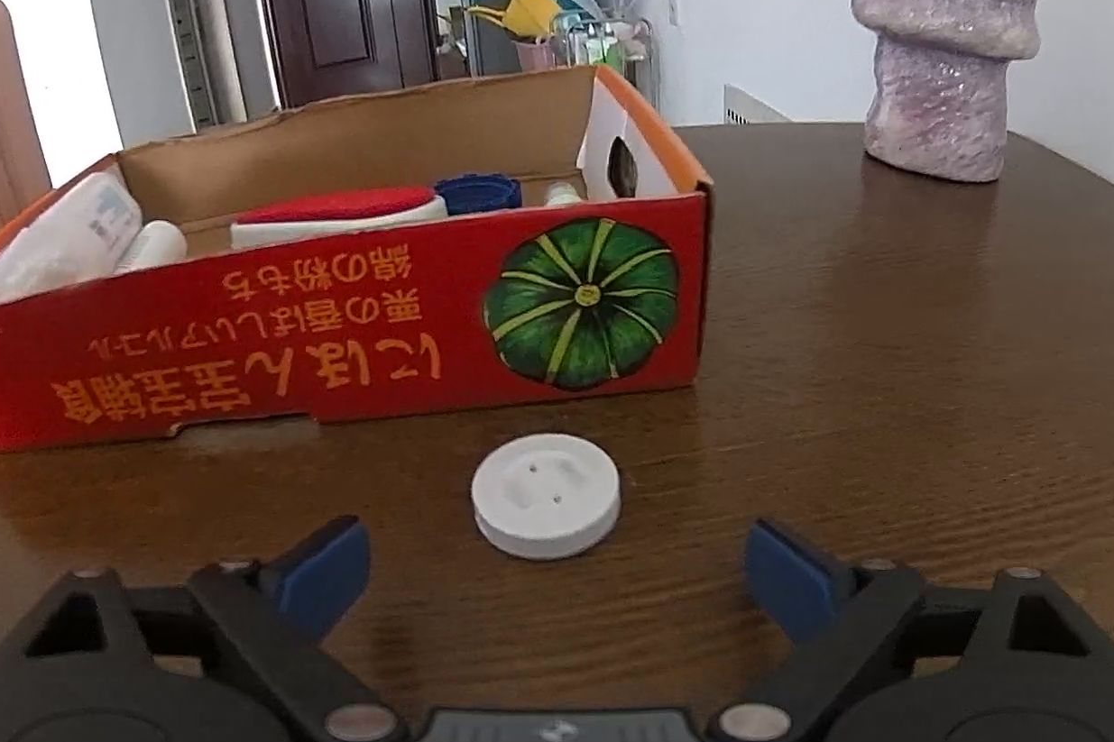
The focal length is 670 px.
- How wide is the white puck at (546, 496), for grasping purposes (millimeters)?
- 40 mm
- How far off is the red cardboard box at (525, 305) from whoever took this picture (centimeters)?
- 19.8 cm
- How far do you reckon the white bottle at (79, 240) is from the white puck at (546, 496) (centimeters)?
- 21.3 cm
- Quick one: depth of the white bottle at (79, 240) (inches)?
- 8.5 in
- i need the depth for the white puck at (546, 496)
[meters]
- 0.177 m
